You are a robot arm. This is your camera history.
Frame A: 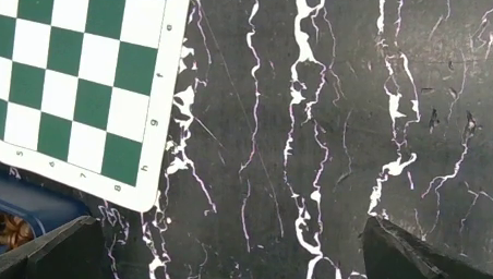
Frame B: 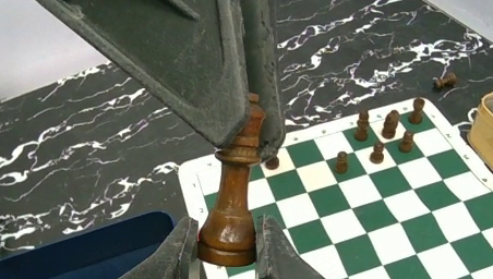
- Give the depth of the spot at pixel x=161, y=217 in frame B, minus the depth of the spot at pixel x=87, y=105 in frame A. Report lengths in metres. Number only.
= 0.06
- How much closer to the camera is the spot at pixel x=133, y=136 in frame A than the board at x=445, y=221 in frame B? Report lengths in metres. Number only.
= 0.10
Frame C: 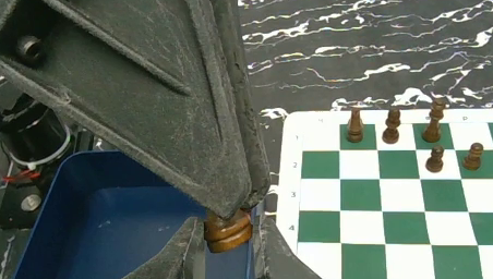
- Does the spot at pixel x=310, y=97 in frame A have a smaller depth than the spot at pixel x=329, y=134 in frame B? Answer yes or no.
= yes
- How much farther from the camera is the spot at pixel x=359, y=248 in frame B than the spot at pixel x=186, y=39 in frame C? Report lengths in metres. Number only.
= 0.34
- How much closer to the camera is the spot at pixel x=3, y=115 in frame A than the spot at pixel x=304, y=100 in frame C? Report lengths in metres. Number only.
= 0.10
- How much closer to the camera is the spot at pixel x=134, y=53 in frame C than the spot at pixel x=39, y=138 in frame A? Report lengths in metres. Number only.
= 0.30
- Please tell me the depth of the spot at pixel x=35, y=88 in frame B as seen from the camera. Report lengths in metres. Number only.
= 0.74
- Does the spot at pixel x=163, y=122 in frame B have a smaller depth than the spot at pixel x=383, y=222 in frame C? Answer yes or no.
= no
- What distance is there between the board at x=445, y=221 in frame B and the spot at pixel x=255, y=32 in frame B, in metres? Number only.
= 0.42
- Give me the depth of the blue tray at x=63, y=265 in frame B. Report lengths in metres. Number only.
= 0.47
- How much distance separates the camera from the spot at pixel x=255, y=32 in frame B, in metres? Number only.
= 0.14
